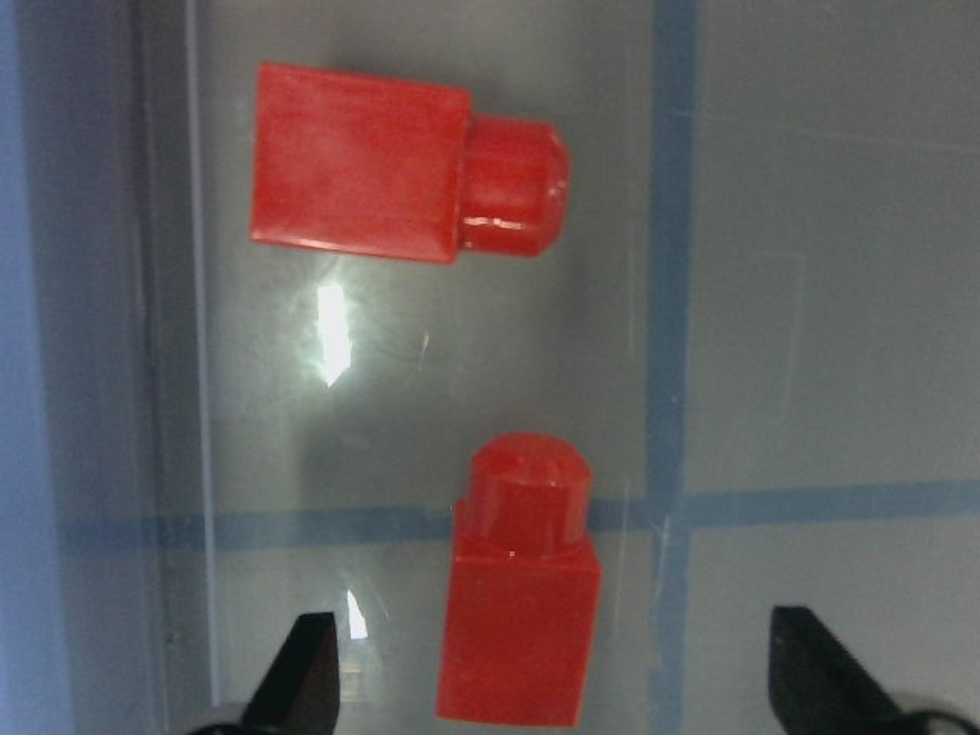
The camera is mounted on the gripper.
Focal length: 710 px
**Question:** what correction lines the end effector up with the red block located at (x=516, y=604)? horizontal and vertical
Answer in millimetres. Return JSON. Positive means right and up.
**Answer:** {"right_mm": -8, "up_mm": 11}

